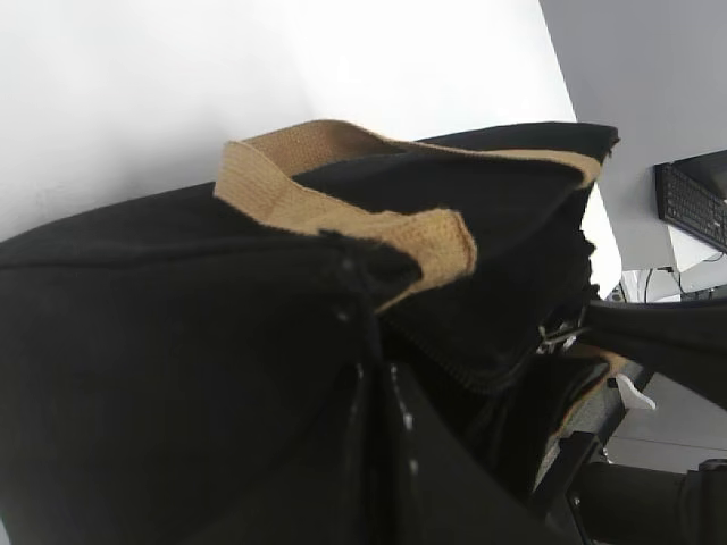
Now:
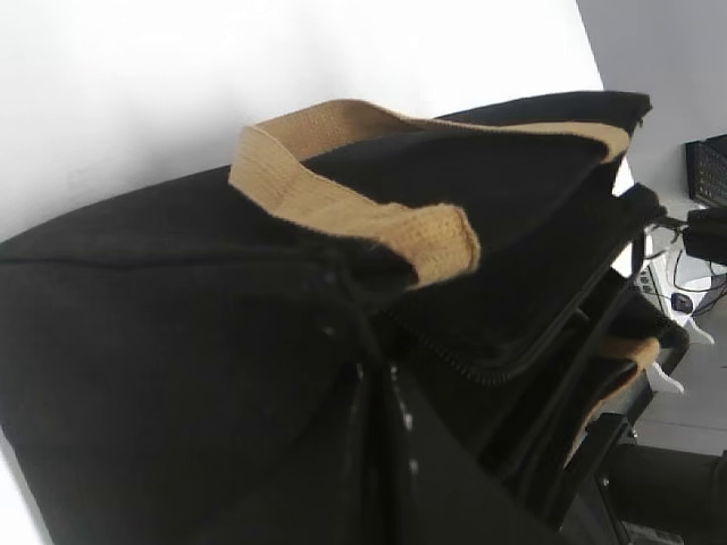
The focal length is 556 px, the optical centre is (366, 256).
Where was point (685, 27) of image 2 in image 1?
[654, 54]
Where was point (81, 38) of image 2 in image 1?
[57, 56]
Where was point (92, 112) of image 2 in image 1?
[67, 131]
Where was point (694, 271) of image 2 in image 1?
[664, 290]
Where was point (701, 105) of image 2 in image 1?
[669, 129]
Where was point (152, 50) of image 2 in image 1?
[129, 70]
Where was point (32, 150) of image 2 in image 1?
[4, 168]
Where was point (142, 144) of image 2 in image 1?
[117, 163]
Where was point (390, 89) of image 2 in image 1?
[367, 111]
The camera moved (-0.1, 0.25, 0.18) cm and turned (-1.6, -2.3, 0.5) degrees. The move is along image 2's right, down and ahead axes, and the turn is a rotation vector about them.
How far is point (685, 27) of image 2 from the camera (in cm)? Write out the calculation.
Match in image 1: (654, 54)
Lens distortion: small
Corrected for the turn = (654, 54) rotated by (1.6, 2.3, -0.5) degrees = (684, 29)
Shift in y = 29 - 27 = 2 px, too small to triangulate
Estimated depth ~ 79.6 cm
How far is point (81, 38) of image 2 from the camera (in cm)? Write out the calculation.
Match in image 1: (57, 56)
Lens distortion: small
Corrected for the turn = (57, 56) rotated by (1.6, 2.3, -0.5) degrees = (81, 45)
Shift in y = 45 - 38 = 7 px, too small to triangulate
Estimated depth ~ 22.9 cm
